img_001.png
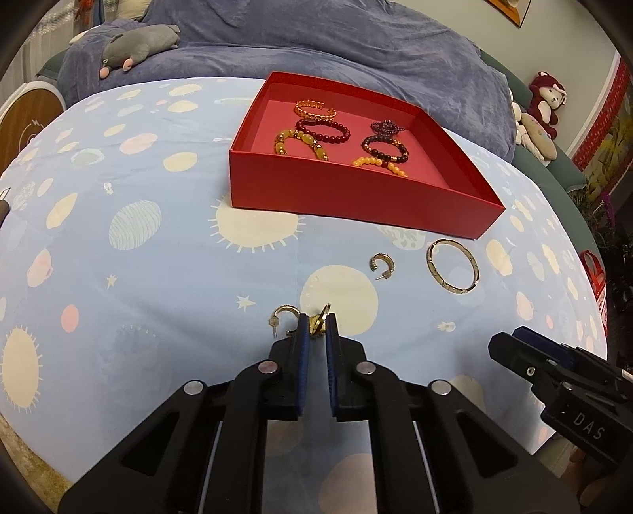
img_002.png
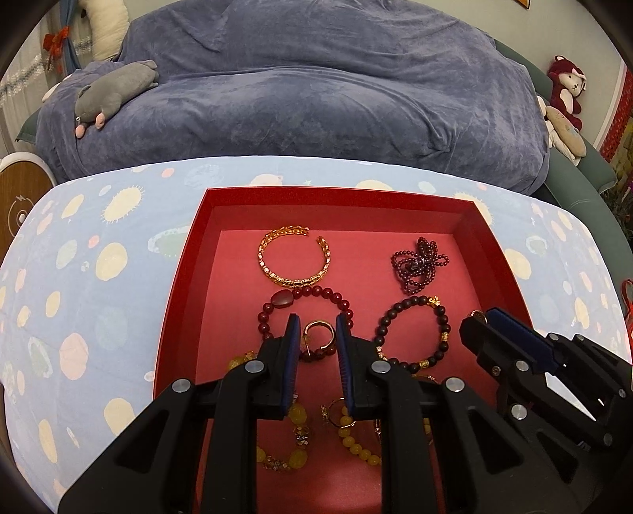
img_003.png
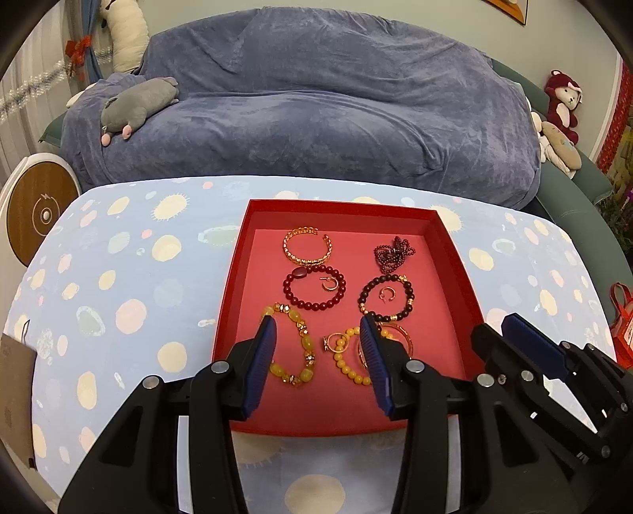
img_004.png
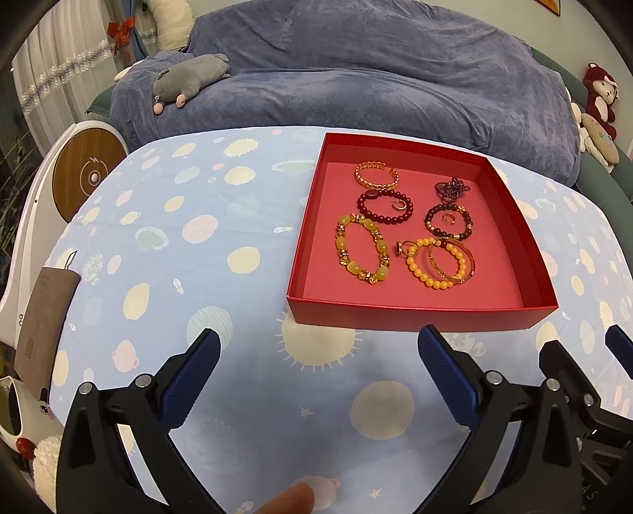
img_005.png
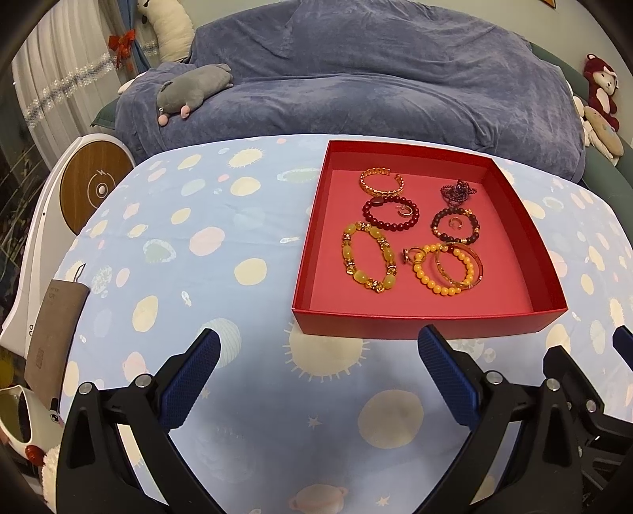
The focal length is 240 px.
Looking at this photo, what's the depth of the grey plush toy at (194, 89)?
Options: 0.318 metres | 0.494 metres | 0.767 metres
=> 0.767 metres
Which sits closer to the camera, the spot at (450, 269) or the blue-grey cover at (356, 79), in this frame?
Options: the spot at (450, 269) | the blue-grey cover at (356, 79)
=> the spot at (450, 269)
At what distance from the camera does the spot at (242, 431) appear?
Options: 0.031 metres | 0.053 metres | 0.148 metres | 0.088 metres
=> 0.148 metres
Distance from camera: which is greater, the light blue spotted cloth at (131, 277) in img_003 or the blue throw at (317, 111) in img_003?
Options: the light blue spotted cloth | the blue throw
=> the blue throw
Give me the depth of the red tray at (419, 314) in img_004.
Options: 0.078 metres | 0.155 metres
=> 0.155 metres
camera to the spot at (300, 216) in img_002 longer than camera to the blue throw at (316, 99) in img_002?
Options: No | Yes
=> No
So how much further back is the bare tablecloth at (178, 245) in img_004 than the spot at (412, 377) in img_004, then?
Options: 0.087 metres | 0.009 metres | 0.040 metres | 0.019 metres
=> 0.087 metres
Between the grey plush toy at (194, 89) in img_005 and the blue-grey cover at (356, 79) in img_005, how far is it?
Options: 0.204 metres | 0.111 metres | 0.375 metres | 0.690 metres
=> 0.690 metres
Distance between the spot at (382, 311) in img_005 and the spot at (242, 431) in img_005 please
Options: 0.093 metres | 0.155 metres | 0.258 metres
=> 0.155 metres
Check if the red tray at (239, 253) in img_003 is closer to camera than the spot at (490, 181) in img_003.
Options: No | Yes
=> Yes
